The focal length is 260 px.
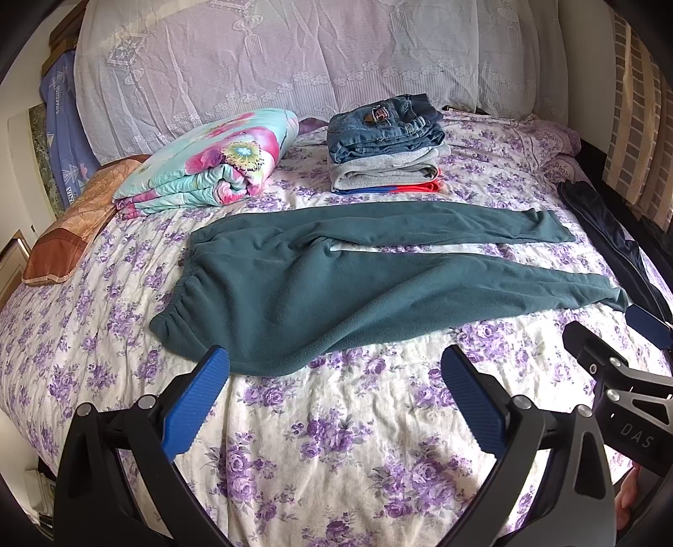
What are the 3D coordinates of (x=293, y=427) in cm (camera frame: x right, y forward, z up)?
(-3.5, 19.5, -13.0)

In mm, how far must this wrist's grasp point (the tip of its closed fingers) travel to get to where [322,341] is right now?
119

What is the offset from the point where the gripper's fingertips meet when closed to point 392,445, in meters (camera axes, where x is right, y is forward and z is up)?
(0.048, 0.045, -0.103)

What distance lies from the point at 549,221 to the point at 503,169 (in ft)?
0.844

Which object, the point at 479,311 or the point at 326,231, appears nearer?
the point at 479,311

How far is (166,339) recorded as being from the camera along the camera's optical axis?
246 mm

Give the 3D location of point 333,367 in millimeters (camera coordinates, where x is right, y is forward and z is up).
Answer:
(-1, 238, -88)

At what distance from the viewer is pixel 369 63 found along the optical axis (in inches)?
22.65

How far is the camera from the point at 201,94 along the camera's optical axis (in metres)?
0.619

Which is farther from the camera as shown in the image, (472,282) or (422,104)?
(422,104)

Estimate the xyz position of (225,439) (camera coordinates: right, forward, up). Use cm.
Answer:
(-9.7, 18.4, -14.6)

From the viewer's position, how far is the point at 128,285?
1.069 feet

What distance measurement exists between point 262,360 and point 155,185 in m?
0.501

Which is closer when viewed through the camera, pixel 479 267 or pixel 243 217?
pixel 479 267

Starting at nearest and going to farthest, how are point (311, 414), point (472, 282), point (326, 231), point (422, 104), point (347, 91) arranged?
point (311, 414) → point (472, 282) → point (326, 231) → point (422, 104) → point (347, 91)

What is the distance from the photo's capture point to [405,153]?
0.442 m

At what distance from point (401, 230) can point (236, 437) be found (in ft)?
1.104

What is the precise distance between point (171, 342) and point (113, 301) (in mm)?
182

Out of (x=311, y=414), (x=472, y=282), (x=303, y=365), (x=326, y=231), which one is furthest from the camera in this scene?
(x=326, y=231)

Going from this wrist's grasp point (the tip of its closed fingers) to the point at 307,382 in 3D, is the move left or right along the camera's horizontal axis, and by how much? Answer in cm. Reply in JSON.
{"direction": "left", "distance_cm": 2.5}

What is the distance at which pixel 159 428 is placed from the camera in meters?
0.056

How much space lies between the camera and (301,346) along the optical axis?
250mm

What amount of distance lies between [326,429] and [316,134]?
79.8cm

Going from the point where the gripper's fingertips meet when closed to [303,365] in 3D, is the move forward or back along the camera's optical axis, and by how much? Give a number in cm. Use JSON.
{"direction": "forward", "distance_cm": 10.4}

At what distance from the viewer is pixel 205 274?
0.308m

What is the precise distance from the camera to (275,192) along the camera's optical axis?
49.6cm

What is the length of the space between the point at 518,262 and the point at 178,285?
491mm
